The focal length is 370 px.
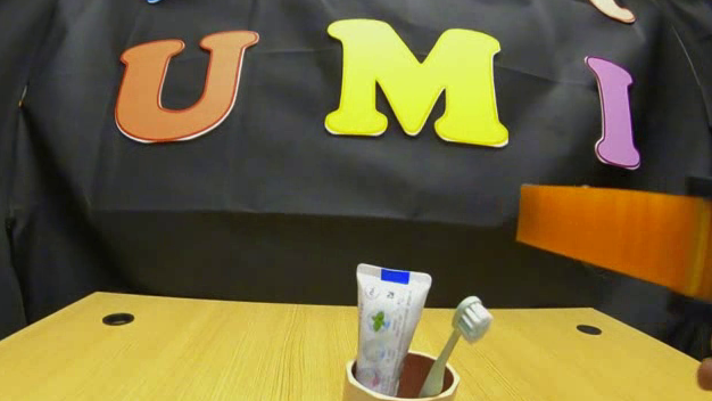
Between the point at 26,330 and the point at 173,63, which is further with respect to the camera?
the point at 173,63

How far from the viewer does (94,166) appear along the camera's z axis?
1.883ft

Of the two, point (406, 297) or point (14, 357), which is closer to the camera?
point (406, 297)

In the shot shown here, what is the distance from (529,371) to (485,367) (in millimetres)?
62

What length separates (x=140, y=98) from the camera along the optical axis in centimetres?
60.2

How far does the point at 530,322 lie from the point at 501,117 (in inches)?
17.15

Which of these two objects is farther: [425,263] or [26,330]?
[425,263]

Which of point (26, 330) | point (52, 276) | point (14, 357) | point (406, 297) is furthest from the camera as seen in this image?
point (52, 276)

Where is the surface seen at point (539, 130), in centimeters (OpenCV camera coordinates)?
(37.0, -18.2, 66.8)

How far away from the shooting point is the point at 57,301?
1.815 feet

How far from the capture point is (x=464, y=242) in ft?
2.060

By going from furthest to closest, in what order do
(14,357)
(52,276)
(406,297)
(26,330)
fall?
(52,276)
(26,330)
(14,357)
(406,297)

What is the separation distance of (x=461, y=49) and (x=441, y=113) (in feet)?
0.598

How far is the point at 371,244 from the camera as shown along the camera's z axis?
61.0 centimetres

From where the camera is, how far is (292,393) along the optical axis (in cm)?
30.8

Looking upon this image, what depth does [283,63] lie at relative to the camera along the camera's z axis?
0.640 m

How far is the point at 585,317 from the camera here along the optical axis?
603 millimetres

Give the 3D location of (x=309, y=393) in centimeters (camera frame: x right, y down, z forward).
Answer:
(-4.4, 21.6, 31.1)

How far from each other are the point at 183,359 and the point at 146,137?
1.538 feet

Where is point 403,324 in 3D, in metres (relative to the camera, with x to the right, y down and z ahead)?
(0.029, 0.080, 0.199)

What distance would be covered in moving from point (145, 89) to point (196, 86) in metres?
0.109

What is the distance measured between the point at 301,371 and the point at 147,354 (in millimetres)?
196

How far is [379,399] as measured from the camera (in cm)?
18.3
